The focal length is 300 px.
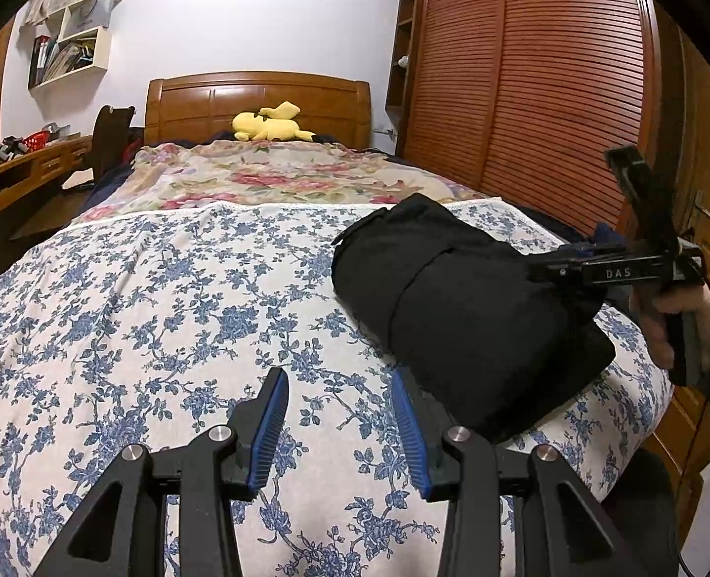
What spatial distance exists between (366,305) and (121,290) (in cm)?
32.4

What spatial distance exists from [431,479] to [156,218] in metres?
0.69

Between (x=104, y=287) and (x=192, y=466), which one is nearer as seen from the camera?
(x=192, y=466)

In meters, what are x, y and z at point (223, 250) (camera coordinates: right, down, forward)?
(-0.214, -0.065, 0.467)

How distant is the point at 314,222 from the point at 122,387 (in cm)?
49.3

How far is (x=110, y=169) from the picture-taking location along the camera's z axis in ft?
3.03

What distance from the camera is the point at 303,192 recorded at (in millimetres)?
823

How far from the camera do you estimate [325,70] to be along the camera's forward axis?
1.59 metres

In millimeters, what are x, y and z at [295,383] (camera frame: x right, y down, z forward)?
(-51, 81, 251)

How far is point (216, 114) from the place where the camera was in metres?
1.42

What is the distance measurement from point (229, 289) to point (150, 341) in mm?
130

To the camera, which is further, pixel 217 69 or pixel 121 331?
pixel 217 69

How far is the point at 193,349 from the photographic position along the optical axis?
0.27m

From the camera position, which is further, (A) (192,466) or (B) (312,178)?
(B) (312,178)

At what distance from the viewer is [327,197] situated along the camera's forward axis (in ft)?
2.62

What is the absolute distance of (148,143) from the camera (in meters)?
1.32

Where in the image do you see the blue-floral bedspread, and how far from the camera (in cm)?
[149,316], 29.5 cm

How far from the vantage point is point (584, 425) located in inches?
8.44
